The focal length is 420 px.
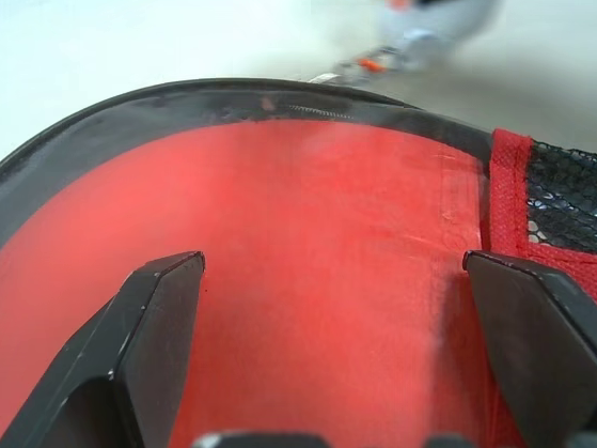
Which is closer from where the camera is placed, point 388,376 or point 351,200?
point 388,376

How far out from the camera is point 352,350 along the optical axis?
0.10 m

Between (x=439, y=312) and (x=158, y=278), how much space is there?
2.62 inches

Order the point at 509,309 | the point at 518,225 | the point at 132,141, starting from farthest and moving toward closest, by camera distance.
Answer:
the point at 132,141
the point at 518,225
the point at 509,309

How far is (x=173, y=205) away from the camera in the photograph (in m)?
0.13

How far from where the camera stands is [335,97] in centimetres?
14.9

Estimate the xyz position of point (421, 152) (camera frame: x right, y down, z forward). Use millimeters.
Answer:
(40, -23, 137)

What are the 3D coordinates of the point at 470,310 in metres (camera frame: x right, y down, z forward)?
(0.042, 0.021, 0.101)

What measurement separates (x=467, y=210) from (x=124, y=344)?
101mm

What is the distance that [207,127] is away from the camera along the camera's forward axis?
5.80 inches

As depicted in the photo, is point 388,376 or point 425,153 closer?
point 388,376

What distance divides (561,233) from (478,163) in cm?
3.5

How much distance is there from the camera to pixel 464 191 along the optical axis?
0.13m

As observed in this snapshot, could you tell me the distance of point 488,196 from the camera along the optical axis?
0.415ft

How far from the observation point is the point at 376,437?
8.9 centimetres

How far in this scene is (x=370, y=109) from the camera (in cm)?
14.9

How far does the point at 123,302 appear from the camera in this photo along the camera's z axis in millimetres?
70

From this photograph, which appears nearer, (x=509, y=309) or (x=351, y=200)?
(x=509, y=309)

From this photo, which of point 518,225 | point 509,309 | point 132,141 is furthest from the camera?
point 132,141

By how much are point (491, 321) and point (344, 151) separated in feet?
0.25

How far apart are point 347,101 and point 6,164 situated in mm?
119

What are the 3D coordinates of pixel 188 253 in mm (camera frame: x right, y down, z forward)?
(-24, 7, 95)

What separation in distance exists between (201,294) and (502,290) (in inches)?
2.88
